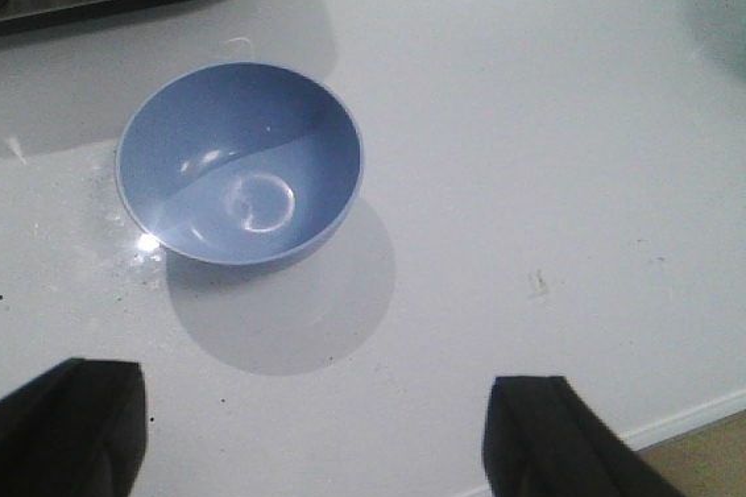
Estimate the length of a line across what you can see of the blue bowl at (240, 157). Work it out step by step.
True span ≈ 13.3 cm
Edges: (117, 164), (360, 164)
Span in the image = 360 - 117 = 243 px
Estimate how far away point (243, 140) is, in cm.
41.1
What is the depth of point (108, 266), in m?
0.385
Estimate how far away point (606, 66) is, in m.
0.456
